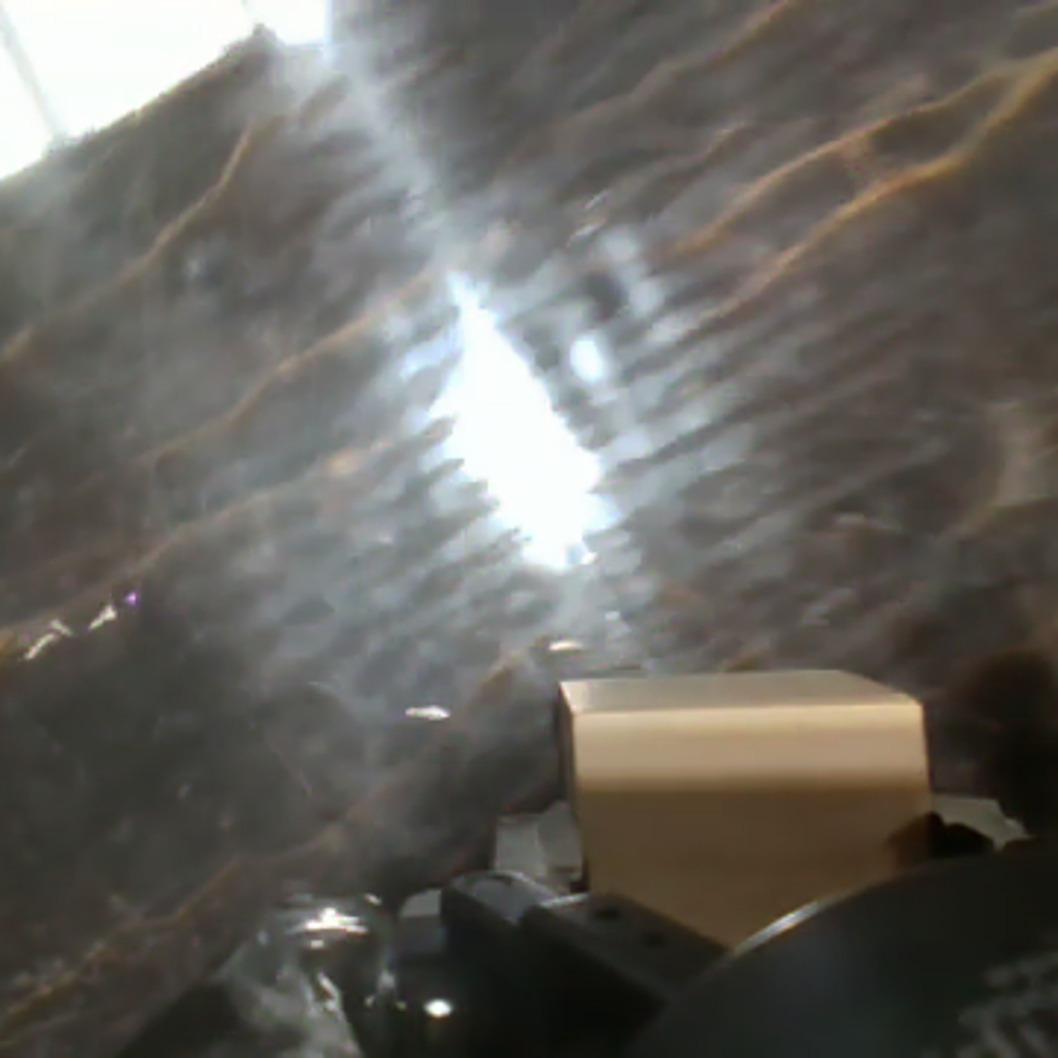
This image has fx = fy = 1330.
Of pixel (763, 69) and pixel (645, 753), pixel (763, 69) is lower.
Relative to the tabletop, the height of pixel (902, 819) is 11 centimetres.
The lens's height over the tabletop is 29 centimetres.
